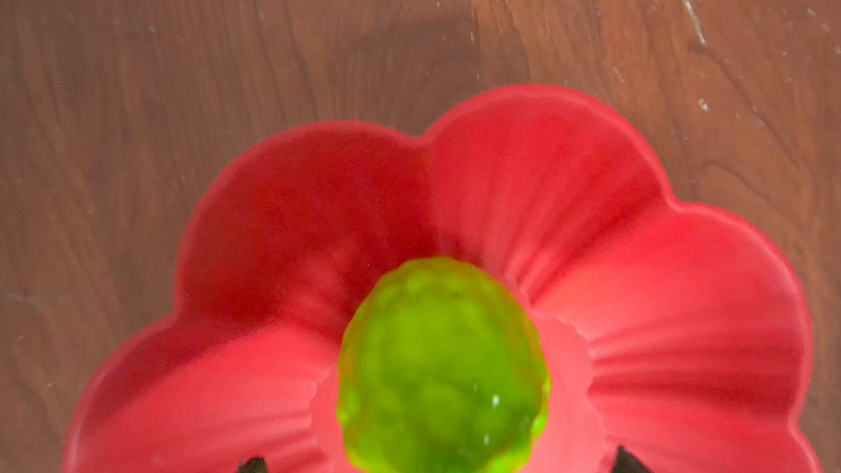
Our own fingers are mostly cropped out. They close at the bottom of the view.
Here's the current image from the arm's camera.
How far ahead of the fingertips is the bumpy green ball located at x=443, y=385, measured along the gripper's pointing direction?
0.5 inches
